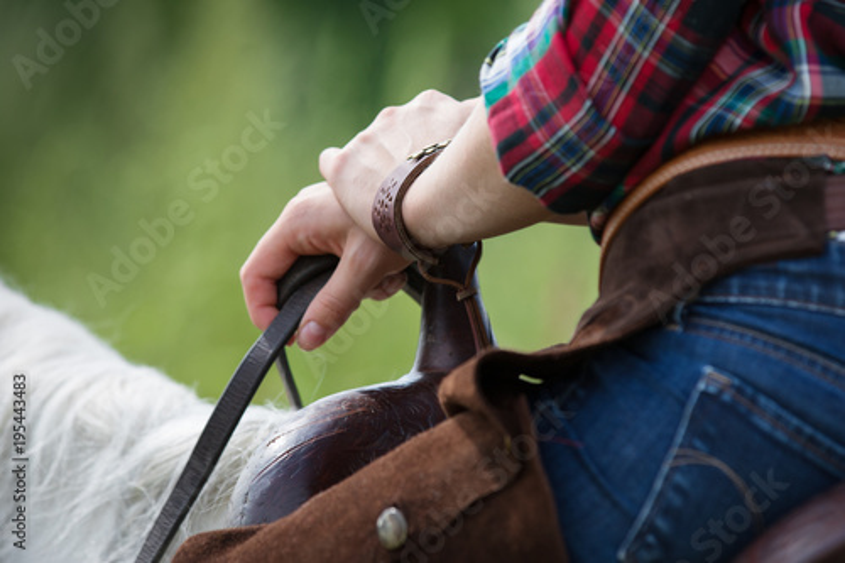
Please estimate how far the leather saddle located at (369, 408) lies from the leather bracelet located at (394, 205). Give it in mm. 128
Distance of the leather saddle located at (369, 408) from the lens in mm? 828
